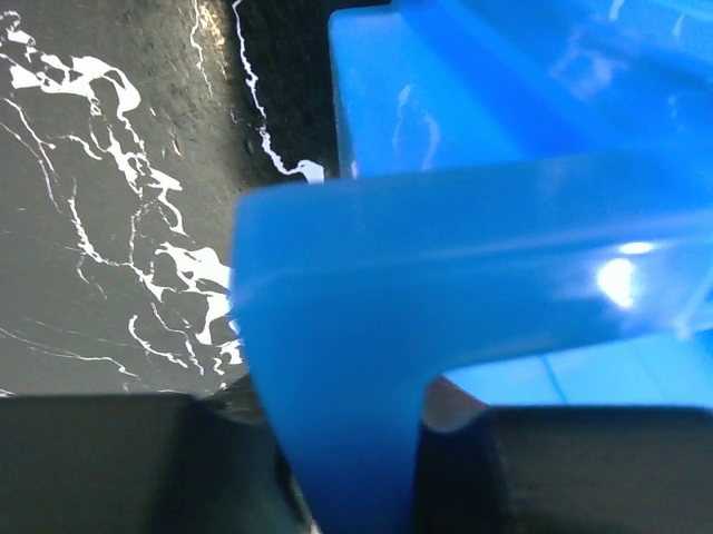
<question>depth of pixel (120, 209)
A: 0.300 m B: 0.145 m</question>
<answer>B: 0.145 m</answer>
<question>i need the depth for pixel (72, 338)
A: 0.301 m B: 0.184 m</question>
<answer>B: 0.184 m</answer>
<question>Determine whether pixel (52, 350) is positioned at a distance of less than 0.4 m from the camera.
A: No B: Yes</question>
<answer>B: Yes</answer>
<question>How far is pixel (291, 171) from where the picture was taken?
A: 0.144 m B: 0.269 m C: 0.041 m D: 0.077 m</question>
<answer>A: 0.144 m</answer>
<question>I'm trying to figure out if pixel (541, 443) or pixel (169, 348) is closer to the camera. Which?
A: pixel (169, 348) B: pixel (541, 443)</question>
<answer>B: pixel (541, 443)</answer>
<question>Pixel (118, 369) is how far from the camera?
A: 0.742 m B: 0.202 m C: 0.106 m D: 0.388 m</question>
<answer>B: 0.202 m</answer>
